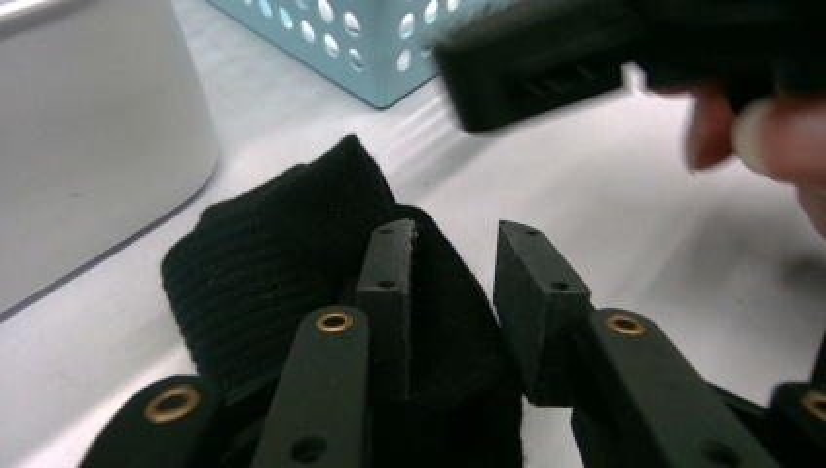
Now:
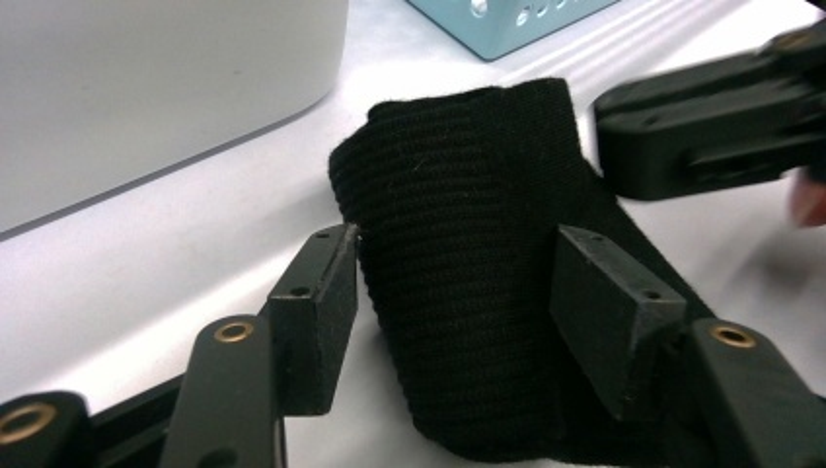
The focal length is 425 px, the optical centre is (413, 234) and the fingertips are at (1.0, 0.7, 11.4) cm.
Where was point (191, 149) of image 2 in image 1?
[59, 271]
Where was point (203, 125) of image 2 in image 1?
[62, 248]
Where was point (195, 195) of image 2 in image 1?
[69, 316]
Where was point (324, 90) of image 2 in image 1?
[202, 179]
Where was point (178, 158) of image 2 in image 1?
[46, 283]
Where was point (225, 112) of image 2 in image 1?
[83, 230]
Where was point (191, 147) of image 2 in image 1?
[57, 269]
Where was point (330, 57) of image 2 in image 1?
[189, 150]
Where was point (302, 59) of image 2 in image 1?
[158, 162]
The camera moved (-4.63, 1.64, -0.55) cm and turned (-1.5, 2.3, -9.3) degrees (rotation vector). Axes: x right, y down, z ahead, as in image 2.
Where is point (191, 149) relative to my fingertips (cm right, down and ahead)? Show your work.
Match in image 1: (59, 271)
Lens distortion: small
Without the rotation = (59, 271) rotated by (1.5, -2.3, 9.3) degrees = (29, 200)
Disparity in x = 29 − 191 = -162 px
Pixels from centre = 29 − 413 = -384 px
Depth = (focal length × move right − pixels from centre × move ahead) ÷ disparity = (425 × (-4.63) − (-384) × (-0.55)) ÷ (-162) = (-1967.75 − 211.2) ÷ (-162) = -2178.95 ÷ (-162) = 13.5 cm
Right of the camera = (x − centre x) × depth ÷ focal length = (191 − 413) × 13.5 ÷ 425 = -7.1 cm
Down from the camera = (y − centre y) × depth ÷ focal length = (149 − 234) × 13.5 ÷ 425 = -2.7 cm
From the fingertips = (right, down, depth) − fingertips = (-7.1, -2.7, 13.5) − (1.0, 0.7, 11.4) = (-8.1, -3.4, 2.1) cm
Between the fingers? no
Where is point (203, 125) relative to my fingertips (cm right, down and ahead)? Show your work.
Match in image 1: (62, 248)
Lens distortion: small
Without the rotation = (62, 248) rotated by (1.5, -2.3, 9.3) degrees = (35, 177)
Disparity in x = 35 − 203 = -168 px
Pixels from centre = 35 − 413 = -378 px
Depth = (focal length × move right − pixels from centre × move ahead) ÷ disparity = (425 × (-4.63) − (-378) × (-0.55)) ÷ (-168) = (-1967.75 − 207.9) ÷ (-168) = -2175.65 ÷ (-168) = 13.0 cm
Right of the camera = (x − centre x) × depth ÷ focal length = (203 − 413) × 13.0 ÷ 425 = -6.4 cm
Down from the camera = (y − centre y) × depth ÷ focal length = (125 − 234) × 13.0 ÷ 425 = -3.3 cm
From the fingertips = (right, down, depth) − fingertips = (-6.4, -3.3, 13.0) − (1.0, 0.7, 11.4) = (-7.4, -4.0, 1.6) cm
Between the fingers? no
